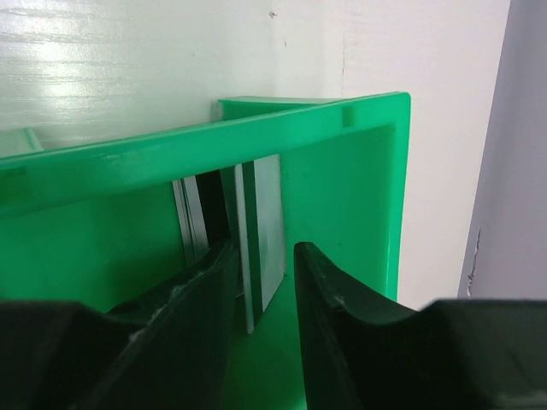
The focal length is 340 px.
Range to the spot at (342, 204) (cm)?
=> 15.1 cm.
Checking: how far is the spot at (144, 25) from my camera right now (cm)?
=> 13.5 cm.
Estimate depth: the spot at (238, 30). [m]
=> 0.160 m.
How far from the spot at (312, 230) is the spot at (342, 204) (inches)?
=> 1.1 in.
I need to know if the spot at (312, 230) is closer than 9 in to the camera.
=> Yes.
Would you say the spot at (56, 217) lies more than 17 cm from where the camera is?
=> No.
